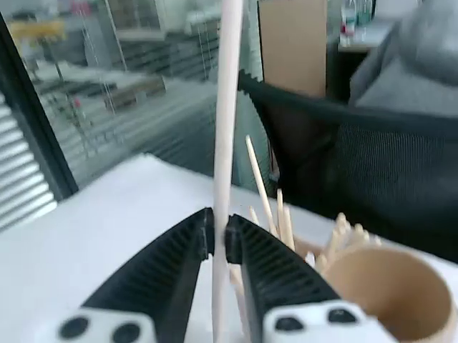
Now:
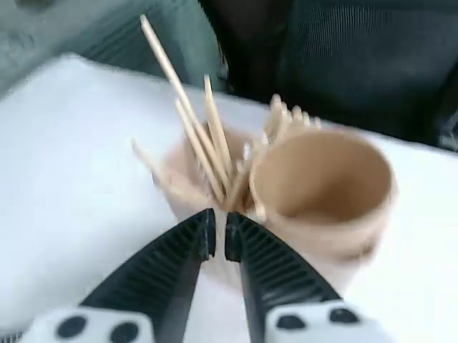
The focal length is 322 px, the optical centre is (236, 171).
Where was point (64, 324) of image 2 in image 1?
on the gripper
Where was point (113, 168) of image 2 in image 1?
hidden
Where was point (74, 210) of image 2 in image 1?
hidden
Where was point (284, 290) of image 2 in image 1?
on the gripper
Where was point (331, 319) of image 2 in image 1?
on the gripper
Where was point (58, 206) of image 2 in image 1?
hidden
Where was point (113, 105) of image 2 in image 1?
[178, 200]
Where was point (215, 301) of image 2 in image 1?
out of view
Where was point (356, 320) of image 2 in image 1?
on the gripper
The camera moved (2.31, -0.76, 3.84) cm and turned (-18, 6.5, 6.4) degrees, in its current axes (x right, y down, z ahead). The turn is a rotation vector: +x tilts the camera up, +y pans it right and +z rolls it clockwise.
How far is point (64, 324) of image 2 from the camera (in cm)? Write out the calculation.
Match in image 1: it moves with the camera, so can't triangulate
Estimated depth ≈ 7.1 cm
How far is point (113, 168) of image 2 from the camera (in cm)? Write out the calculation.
Match in image 1: hidden, so can't triangulate
Estimated depth ≈ 43.4 cm
